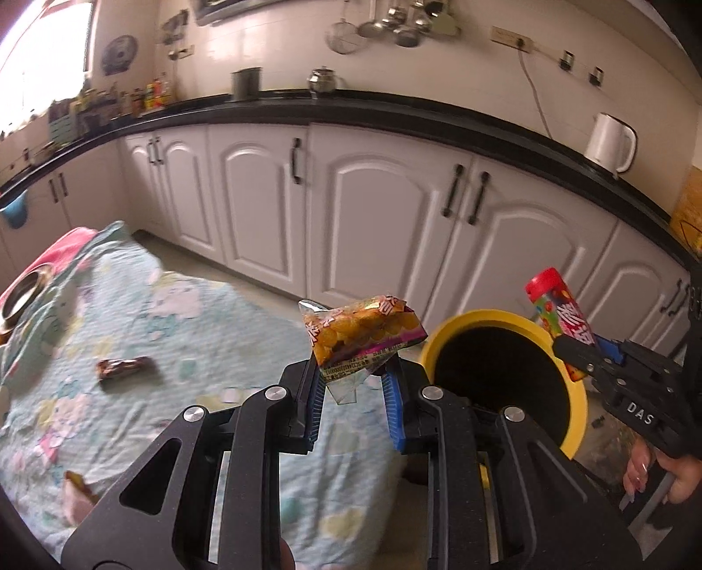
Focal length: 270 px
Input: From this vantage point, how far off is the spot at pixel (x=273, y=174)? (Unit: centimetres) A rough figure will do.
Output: about 70 centimetres
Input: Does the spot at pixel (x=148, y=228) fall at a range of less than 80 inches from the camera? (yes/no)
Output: yes
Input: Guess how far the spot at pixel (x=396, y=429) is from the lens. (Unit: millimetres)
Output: about 69 millimetres
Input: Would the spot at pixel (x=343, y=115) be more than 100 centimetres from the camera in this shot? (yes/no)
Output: no
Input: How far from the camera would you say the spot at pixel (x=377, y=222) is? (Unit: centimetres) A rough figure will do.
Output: about 67 centimetres
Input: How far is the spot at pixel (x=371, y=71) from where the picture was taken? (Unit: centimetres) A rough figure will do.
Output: about 88 centimetres
